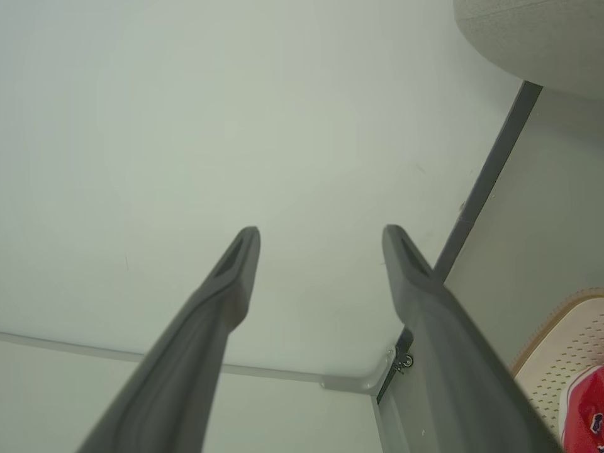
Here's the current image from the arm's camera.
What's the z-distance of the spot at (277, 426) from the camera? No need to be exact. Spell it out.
ninety centimetres
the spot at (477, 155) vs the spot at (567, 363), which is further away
the spot at (477, 155)
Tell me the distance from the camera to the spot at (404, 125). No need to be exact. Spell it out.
sixty-nine centimetres
